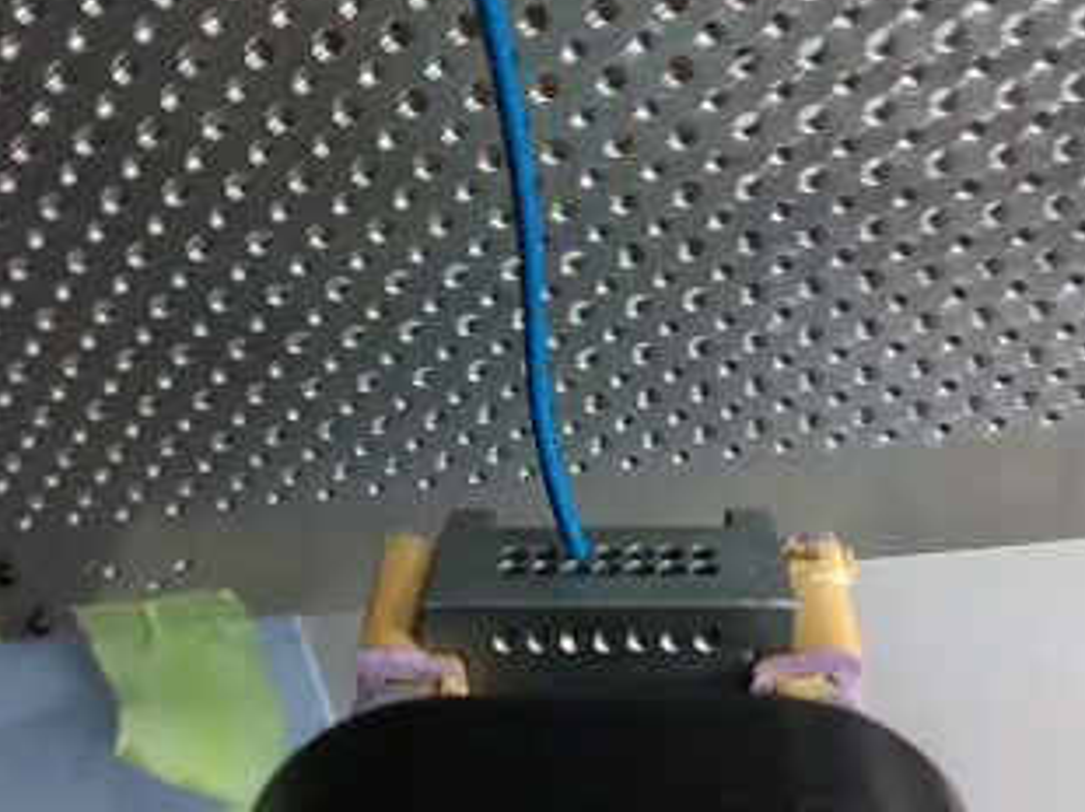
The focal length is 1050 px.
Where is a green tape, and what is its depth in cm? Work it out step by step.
Location: (176, 645)
Opposite edges: (121, 718), (266, 677)
Apparent size = sqrt((266 - 121)**2 + (718 - 677)**2) = 151 px
Real size ~ 7.1 cm
Distance = focal length * real size / apparent size = 1050 * 7.1 / 151 = 49.4 cm
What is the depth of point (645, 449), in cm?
40.5
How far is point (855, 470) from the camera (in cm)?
41.5
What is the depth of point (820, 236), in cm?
35.4
